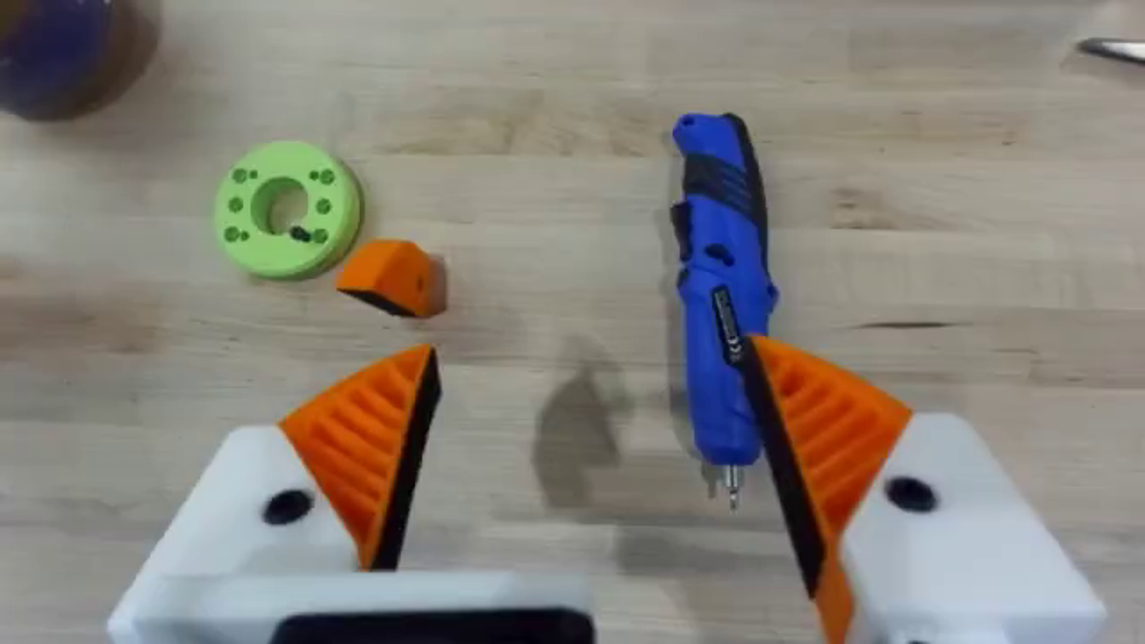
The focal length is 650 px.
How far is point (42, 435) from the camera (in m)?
0.416
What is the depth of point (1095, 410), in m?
0.373
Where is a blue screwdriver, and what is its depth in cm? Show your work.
Pixel: (729, 294)
Edges: (711, 114), (744, 465)
Span in pixels = √((744 − 711)² + (465 − 114)²) = 353 px
Physical span ≈ 20.0 cm
Depth = focal length × physical span ÷ span in pixels = 650 × 20.0 ÷ 353 = 36.8 cm
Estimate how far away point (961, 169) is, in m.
0.401
